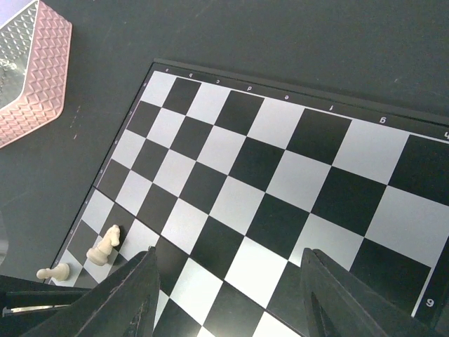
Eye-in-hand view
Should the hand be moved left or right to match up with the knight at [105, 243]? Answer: Left, I think.
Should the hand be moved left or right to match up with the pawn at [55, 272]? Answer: Left, I think.
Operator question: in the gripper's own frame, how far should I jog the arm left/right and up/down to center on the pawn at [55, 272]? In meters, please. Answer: You'd move 0.152 meters left and 0.115 meters down.
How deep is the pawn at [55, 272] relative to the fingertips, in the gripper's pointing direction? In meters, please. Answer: Around 0.102 meters to go.
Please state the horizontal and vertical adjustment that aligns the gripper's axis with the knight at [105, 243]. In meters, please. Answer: You'd move 0.100 meters left and 0.081 meters down.
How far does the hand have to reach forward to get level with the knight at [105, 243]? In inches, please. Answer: 4.0 inches from the fingertips.
